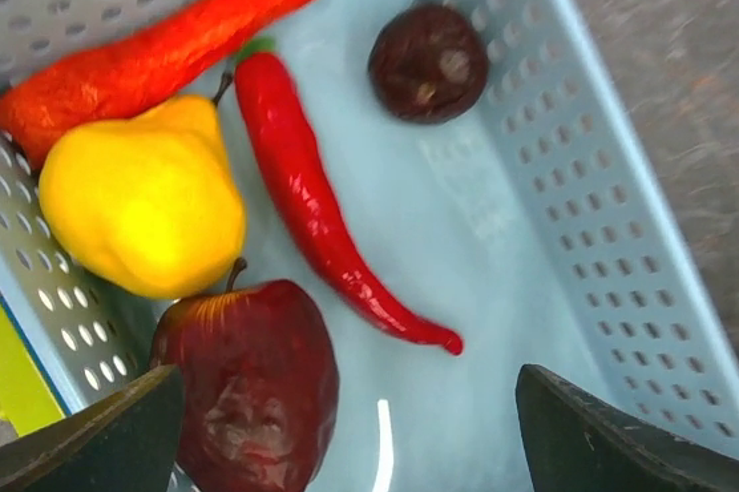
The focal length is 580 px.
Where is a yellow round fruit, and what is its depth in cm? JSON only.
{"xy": [142, 200], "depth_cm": 18.9}
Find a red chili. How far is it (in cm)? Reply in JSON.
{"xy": [330, 221], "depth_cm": 24.1}
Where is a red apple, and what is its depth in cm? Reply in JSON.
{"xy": [251, 388], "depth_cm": 19.4}
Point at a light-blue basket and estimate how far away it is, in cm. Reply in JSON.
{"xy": [609, 242], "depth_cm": 23.7}
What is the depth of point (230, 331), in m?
0.196
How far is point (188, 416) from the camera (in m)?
0.195
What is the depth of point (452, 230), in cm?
27.6
